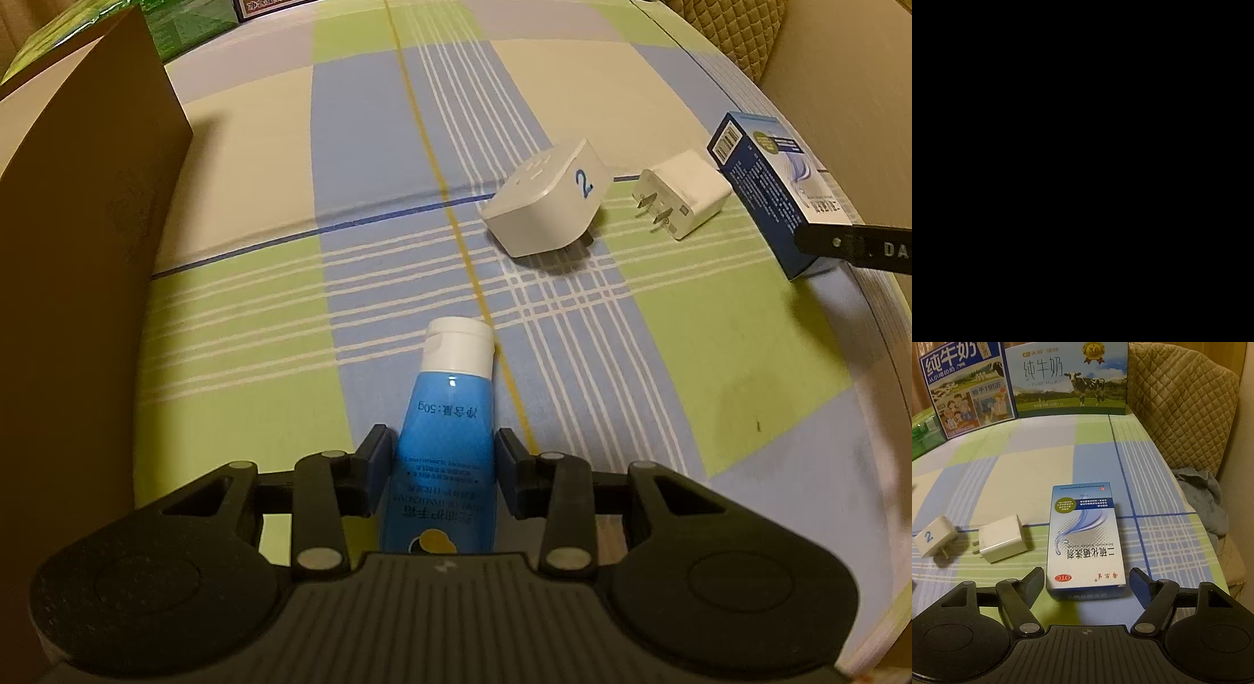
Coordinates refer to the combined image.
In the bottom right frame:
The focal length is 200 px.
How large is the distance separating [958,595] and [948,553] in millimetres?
195

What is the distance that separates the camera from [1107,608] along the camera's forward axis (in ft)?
0.56

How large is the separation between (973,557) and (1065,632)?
0.679 ft

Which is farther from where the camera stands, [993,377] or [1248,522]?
[1248,522]

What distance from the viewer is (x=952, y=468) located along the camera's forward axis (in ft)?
1.13

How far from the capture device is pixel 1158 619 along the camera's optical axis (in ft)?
0.19

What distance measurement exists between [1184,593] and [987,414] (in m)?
0.55

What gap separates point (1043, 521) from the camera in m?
0.24

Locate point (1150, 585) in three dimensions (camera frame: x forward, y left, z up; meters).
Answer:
(0.093, -0.035, -0.038)

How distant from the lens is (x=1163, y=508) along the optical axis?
0.24 meters

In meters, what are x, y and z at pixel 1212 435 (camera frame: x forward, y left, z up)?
(0.536, -0.442, 0.276)

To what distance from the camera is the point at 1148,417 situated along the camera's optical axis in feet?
1.65

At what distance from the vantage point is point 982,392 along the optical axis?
37.6 centimetres

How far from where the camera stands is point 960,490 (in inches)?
11.66

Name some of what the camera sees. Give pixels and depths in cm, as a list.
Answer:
- grey towel [1203, 496]: 61.4 cm
- white charger plug [1002, 542]: 19.6 cm
- blue-and-white medicine box [1084, 536]: 17.6 cm

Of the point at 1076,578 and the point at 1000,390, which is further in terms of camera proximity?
the point at 1000,390

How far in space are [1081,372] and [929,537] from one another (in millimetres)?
420

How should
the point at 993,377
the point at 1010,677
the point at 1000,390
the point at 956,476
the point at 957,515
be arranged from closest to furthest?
1. the point at 1010,677
2. the point at 957,515
3. the point at 956,476
4. the point at 993,377
5. the point at 1000,390
